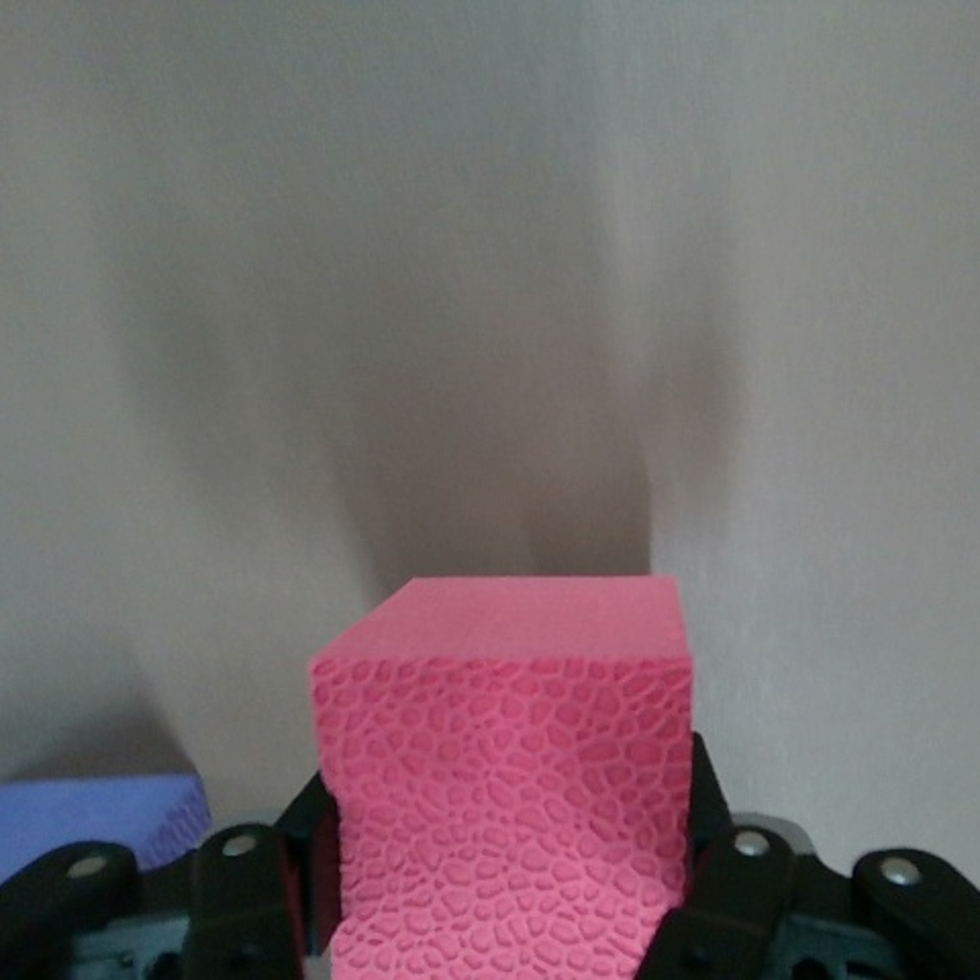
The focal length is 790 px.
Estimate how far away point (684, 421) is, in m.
0.190
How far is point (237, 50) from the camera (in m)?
0.171
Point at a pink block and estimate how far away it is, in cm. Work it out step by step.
Location: (505, 719)
Edges: (325, 778), (689, 778)
Apparent span = 689 - 325 = 364 px
Actual span ≈ 5.9 cm
Distance from the camera = focal length × actual span / apparent span = 790 × 5.9 / 364 = 12.8 cm
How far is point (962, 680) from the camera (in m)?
0.207
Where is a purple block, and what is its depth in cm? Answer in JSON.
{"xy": [154, 815], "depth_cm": 20.4}
